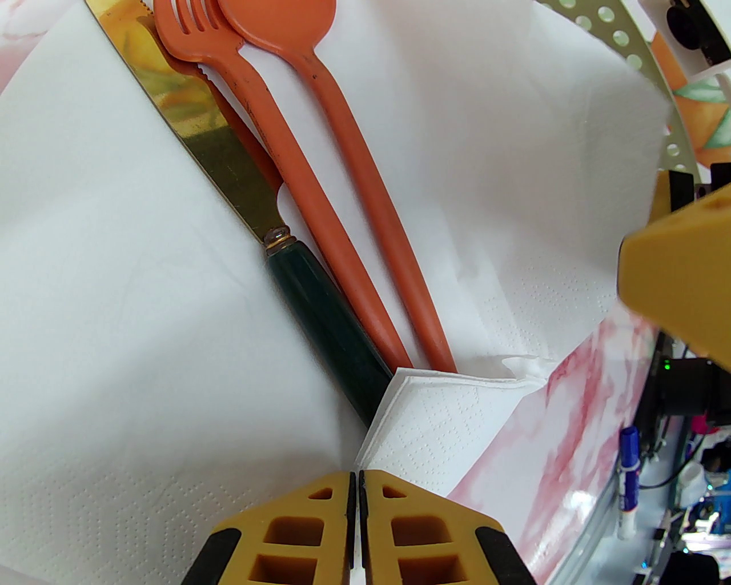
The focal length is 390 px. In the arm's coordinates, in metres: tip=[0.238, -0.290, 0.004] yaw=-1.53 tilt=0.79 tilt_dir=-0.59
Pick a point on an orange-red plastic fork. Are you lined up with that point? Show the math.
Orange-red plastic fork: at (226, 63)
Where the gripper would land if it went straight down: (335, 471)
Offset right in the picture ≈ -0.037 m
Offset up in the picture ≈ 0.101 m
Picture right, in the arm's axes = (cos(yaw), sin(yaw)) = (cos(-1.53), sin(-1.53)) = (0.041, -0.999)
Picture up, in the arm's axes = (-sin(yaw), cos(yaw)) = (0.999, 0.041)
Move = offset right × picture right + offset up × picture up = -0.037 × (0.041, -0.999) + 0.101 × (0.999, 0.041) = (0.099, 0.041) m
Goal = tip + move = (0.238, -0.290) + (0.099, 0.041) = (0.337, -0.249) m
Distance to move = √(0.099² + 0.041²) = 0.107 m
Lined up (within 0.02 m)? 0.107 ≥ 0.02, so no
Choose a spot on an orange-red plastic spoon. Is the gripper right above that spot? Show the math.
Orange-red plastic spoon: at (274, 23)
Where the gripper would land if it went straight down: (335, 471)
Offset right in the picture ≈ -0.026 m
Offset up in the picture ≈ 0.122 m
Picture right, in the arm's axes = (cos(yaw), sin(yaw)) = (cos(-1.53), sin(-1.53)) = (0.041, -0.999)
Picture up, in the arm's axes = (-sin(yaw), cos(yaw)) = (0.999, 0.041)
Move = offset right × picture right + offset up × picture up = -0.026 × (0.041, -0.999) + 0.122 × (0.999, 0.041) = (0.121, 0.031) m
Goal = tip + move = (0.238, -0.290) + (0.121, 0.031) = (0.359, -0.259) m
Distance to move = √(0.121² + 0.031²) = 0.125 m
Lined up (within 0.02 m)? 0.125 ≥ 0.02, so no
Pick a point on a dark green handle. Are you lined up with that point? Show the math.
Dark green handle: at (325, 319)
Where the gripper would land if it went straight down: (335, 471)
Offset right in the picture ≈ -0.006 m
Offset up in the picture ≈ 0.039 m
Picture right, in the arm's axes = (cos(yaw), sin(yaw)) = (cos(-1.53), sin(-1.53)) = (0.041, -0.999)
Picture up, in the arm's axes = (-sin(yaw), cos(yaw)) = (0.999, 0.041)
Move = offset right × picture right + offset up × picture up = -0.006 × (0.041, -0.999) + 0.039 × (0.999, 0.041) = (0.039, 0.008) m
Goal = tip + move = (0.238, -0.290) + (0.039, 0.008) = (0.277, -0.282) m
Distance to move = √(0.039² + 0.008²) = 0.040 m
Lined up (within 0.02 m)? 0.040 ≥ 0.02, so no
